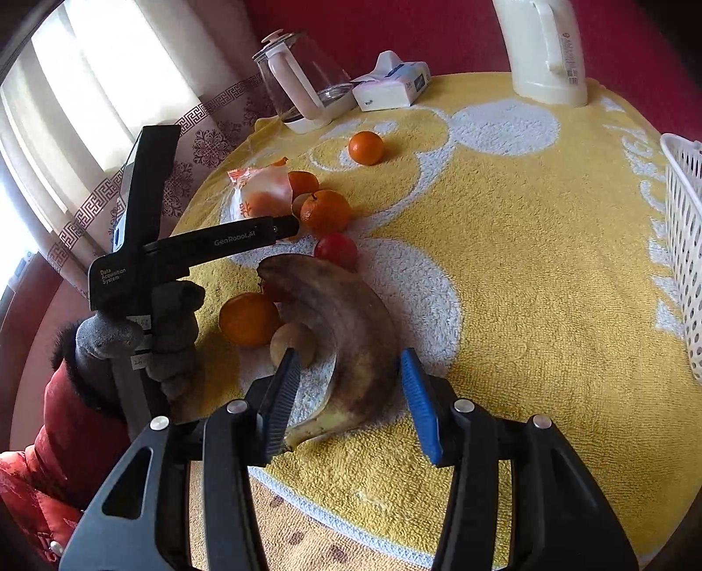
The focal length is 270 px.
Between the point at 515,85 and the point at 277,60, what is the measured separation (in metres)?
0.351

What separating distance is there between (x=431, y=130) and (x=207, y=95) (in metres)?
0.792

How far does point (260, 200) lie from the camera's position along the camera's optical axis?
22.1 cm

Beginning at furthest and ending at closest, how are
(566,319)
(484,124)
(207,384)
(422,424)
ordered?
1. (484,124)
2. (207,384)
3. (566,319)
4. (422,424)

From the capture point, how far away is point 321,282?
0.481 feet

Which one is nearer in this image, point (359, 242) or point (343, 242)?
point (343, 242)

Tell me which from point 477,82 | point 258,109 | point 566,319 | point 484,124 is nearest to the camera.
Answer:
point 566,319

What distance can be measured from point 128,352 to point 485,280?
0.229 metres

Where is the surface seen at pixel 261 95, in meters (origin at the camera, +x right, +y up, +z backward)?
(-0.331, 0.742, -0.805)

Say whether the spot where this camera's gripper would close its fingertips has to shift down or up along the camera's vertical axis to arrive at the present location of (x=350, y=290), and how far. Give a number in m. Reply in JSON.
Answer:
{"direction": "up", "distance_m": 0.036}

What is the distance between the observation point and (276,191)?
0.227 metres

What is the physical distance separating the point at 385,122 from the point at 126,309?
1.138 feet

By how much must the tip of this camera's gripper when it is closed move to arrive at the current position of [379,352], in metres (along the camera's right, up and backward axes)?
(0.014, 0.007, 0.007)

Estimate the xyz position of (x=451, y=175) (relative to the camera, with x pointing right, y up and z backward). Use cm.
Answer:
(8.9, 9.6, -20.6)

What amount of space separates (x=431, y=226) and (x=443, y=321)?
0.246ft

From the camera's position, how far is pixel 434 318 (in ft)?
0.471

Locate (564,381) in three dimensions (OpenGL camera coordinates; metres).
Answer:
(0.103, -0.044, -0.092)

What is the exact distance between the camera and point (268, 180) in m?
0.218

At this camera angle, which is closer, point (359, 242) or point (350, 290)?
point (350, 290)

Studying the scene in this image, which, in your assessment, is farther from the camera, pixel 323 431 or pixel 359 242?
pixel 359 242

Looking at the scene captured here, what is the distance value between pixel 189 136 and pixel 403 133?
2.229 feet

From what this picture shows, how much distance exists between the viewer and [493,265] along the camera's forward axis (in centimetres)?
14.5

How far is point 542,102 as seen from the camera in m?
0.222

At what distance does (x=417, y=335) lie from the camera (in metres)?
0.142

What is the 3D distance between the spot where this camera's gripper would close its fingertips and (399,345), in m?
0.031

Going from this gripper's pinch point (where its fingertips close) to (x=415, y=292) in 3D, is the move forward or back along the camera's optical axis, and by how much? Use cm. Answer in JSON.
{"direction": "forward", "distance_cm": 2.9}

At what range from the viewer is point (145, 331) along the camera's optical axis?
0.142 meters
